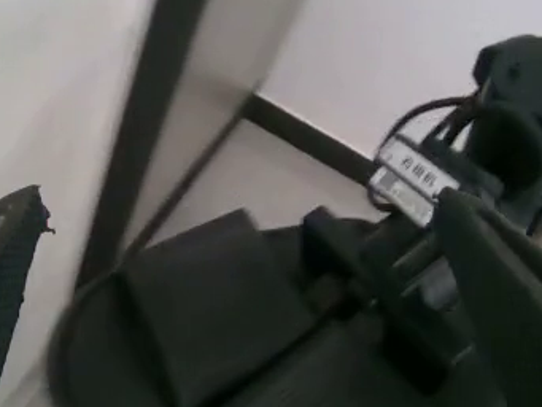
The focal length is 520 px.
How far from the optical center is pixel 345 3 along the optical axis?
0.961 metres

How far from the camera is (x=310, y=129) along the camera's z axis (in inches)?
43.81

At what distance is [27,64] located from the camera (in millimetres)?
247

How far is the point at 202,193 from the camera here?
95.1 centimetres

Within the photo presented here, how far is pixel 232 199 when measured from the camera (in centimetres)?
97.5

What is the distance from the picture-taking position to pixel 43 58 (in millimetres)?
260

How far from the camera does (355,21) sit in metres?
0.974

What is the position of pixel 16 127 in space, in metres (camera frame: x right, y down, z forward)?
(-0.133, -0.040, 0.253)

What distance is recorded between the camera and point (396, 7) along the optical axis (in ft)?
3.111

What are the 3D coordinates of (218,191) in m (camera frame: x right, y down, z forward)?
(-0.103, -0.023, 0.970)

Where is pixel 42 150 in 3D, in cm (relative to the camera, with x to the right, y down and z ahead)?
(-13.6, -3.2, 28.8)

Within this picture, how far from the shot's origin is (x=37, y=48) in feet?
0.823
